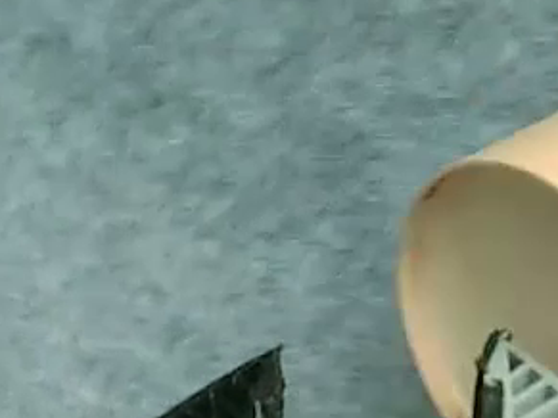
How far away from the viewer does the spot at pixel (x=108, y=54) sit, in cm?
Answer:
It's 22.2 centimeters away.
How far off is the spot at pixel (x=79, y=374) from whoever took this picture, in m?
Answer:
Somewhere near 0.240 meters.
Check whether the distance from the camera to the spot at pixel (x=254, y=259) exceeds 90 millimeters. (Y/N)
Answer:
Y
